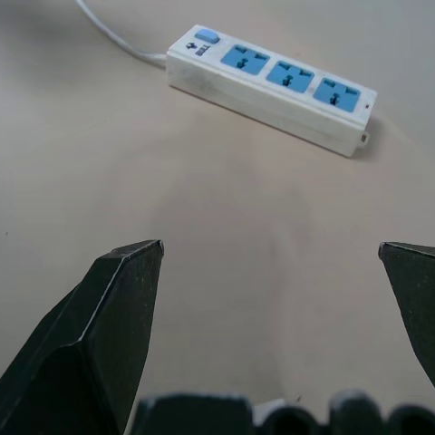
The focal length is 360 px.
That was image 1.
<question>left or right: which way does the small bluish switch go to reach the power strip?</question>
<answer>right</answer>
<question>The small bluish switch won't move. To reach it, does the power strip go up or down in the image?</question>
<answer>up</answer>
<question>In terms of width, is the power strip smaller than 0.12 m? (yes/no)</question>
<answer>yes</answer>
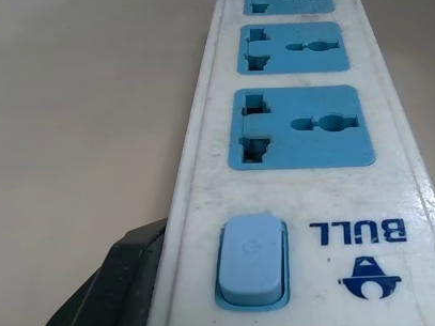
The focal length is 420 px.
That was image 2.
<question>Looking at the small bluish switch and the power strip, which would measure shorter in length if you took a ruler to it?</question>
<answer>small bluish switch</answer>
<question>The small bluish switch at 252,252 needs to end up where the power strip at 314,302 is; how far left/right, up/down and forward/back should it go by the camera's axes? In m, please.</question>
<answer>right by 0.010, down by 0.008 and back by 0.003</answer>
